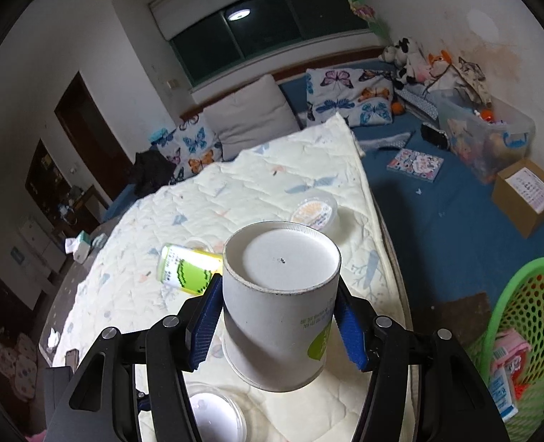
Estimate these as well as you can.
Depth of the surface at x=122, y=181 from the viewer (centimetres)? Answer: Roughly 240.0 cm.
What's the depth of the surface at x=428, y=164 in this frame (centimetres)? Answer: Roughly 69.3 cm.
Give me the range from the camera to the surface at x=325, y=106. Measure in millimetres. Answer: It's roughly 1267 mm from the lens.
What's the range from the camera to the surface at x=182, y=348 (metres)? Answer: That's 0.066 m.
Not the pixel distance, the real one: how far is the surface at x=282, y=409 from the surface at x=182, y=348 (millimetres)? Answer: Best guess: 151 mm.
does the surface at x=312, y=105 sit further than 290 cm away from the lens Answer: No.
